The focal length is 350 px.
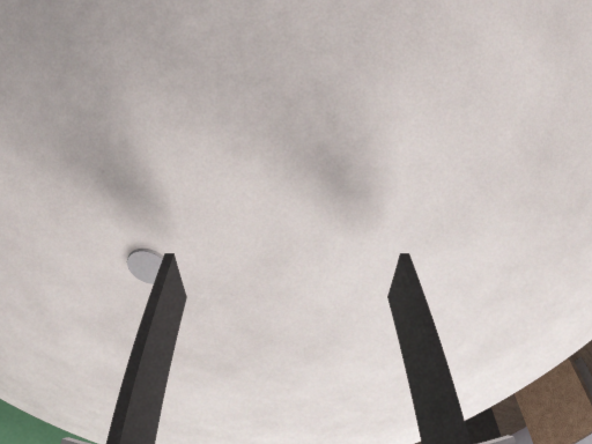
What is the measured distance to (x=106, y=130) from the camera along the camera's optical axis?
10.4 centimetres

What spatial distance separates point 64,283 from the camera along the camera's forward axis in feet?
0.490

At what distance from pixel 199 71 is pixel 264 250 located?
73 millimetres

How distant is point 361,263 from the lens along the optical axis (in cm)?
14.5

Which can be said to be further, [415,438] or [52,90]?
[415,438]

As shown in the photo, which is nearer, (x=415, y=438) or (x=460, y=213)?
(x=460, y=213)

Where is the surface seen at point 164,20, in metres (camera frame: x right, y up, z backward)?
(-0.038, 0.058, -0.084)

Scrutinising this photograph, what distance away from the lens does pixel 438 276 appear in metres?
0.154

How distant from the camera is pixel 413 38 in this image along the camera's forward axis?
9.1 cm

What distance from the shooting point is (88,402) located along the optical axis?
0.246 meters

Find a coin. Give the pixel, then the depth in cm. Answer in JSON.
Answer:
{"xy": [145, 264], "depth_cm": 13.9}

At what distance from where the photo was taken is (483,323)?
183 mm

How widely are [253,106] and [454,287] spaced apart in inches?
5.03

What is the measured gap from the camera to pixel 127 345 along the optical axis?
0.594 ft

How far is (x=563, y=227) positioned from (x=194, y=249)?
17.6 cm

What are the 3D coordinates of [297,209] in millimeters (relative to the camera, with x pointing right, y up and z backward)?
(1, 4, -127)

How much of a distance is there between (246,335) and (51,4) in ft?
0.554
